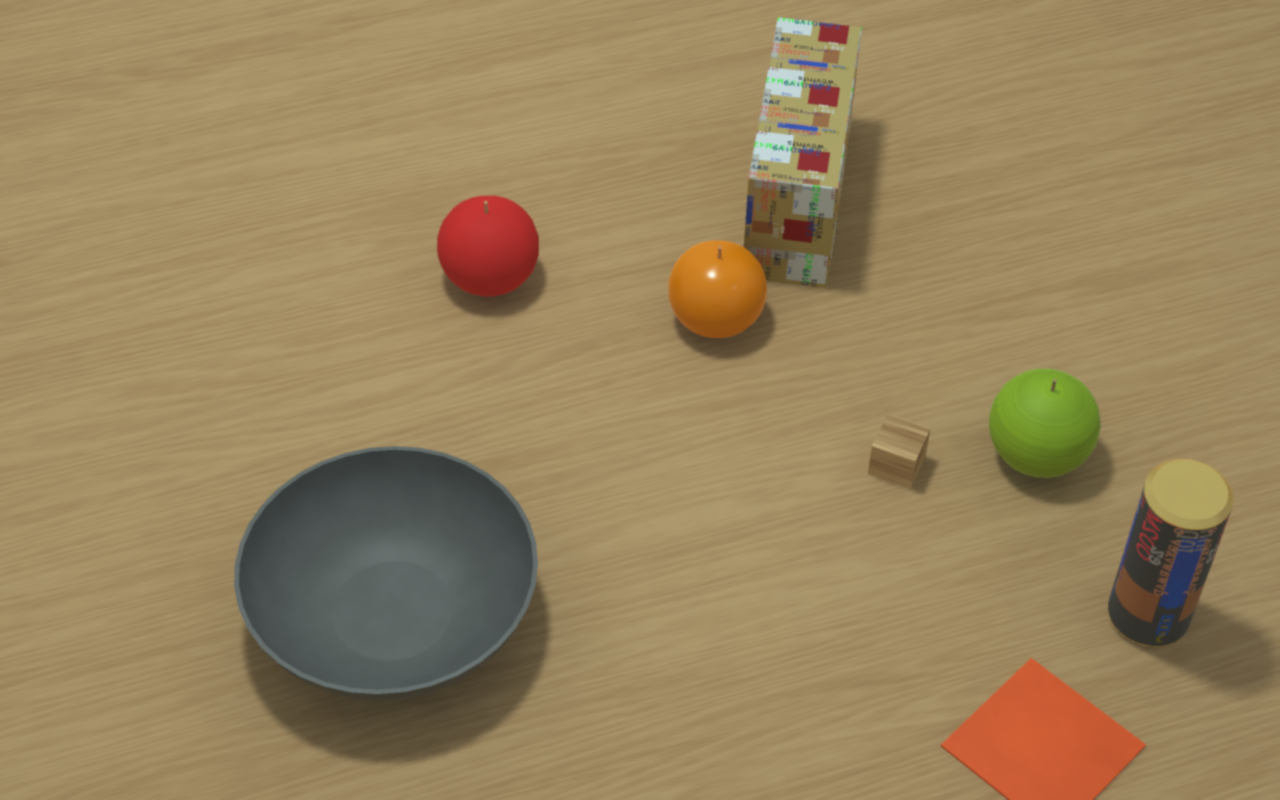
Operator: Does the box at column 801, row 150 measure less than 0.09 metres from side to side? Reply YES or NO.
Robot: YES
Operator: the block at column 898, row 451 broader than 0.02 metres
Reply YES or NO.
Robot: YES
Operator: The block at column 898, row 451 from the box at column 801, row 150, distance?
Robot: 0.23 metres
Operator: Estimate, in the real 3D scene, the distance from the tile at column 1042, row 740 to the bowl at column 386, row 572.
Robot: 0.43 metres
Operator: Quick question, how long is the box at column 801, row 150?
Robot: 0.20 metres
